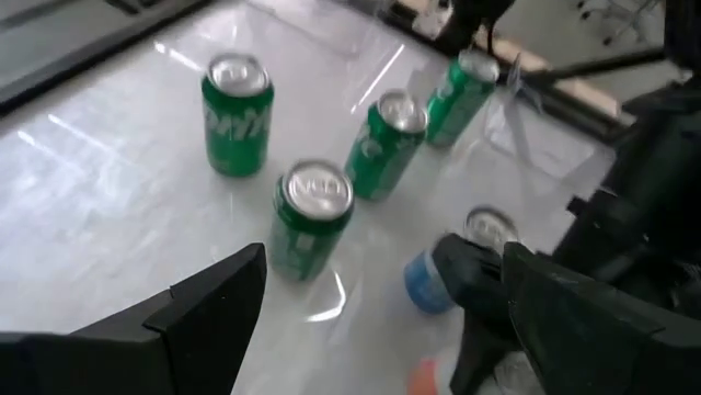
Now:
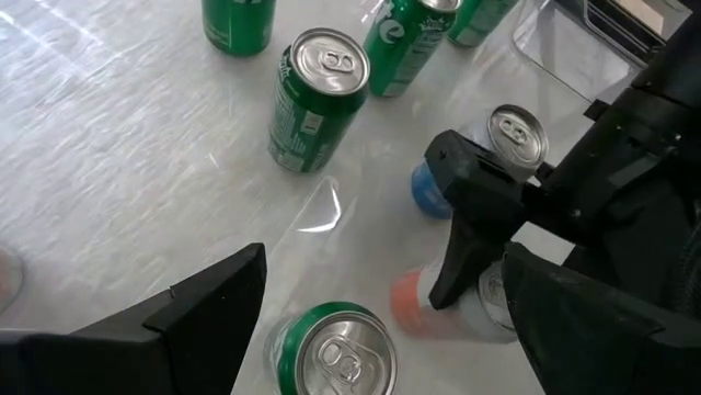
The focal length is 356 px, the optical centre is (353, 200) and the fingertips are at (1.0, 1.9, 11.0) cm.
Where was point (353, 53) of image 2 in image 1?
[337, 179]
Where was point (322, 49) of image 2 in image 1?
[310, 179]
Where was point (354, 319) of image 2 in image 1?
out of view
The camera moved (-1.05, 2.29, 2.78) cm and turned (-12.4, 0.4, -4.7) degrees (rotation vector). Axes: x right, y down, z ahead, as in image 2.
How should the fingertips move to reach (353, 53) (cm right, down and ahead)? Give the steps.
In image 1: (337, 179)
Lens distortion: small
With the camera's turn undone = (337, 179) rotated by (12.4, -0.4, 4.7) degrees = (339, 98)
Parallax in y = 98 - 53 = 45 px
Pixels from centre = 98 - 200 = -102 px
Depth = (focal length * move down - pixels from centre * move ahead) / parallax = (356 * 2.29 - (-102) * 2.78) / 45 = (815.24 - (-283.56)) / 45 = 1098.8 / 45 = 24.4 cm
Right of the camera = (x - centre x) * depth / focal length = (353 - 353) * 24.4 / 356 = 0.0 cm
Down from the camera = (y - centre y) * depth / focal length = (53 - 200) * 24.4 / 356 = -10.1 cm
Offset = (right, down, depth) - fingertips = (0.0, -10.1, 24.4) - (1.0, 1.9, 11.0) = (-1.0, -12.0, 13.4) cm
Between the fingers? no
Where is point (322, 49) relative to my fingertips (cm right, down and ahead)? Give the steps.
In image 1: (310, 179)
Lens distortion: small
With the camera's turn undone = (310, 179) rotated by (12.4, -0.4, 4.7) degrees = (311, 96)
Parallax in y = 96 - 49 = 47 px
Pixels from centre = 96 - 200 = -104 px
Depth = (focal length * move down - pixels from centre * move ahead) / parallax = (356 * 2.29 - (-104) * 2.78) / 47 = (815.24 - (-289.12)) / 47 = 1104.36 / 47 = 23.5 cm
Right of the camera = (x - centre x) * depth / focal length = (322 - 353) * 23.5 / 356 = -2.0 cm
Down from the camera = (y - centre y) * depth / focal length = (49 - 200) * 23.5 / 356 = -10.0 cm
Offset = (right, down, depth) - fingertips = (-2.0, -10.0, 23.5) - (1.0, 1.9, 11.0) = (-3.0, -11.9, 12.5) cm
Between the fingers? no
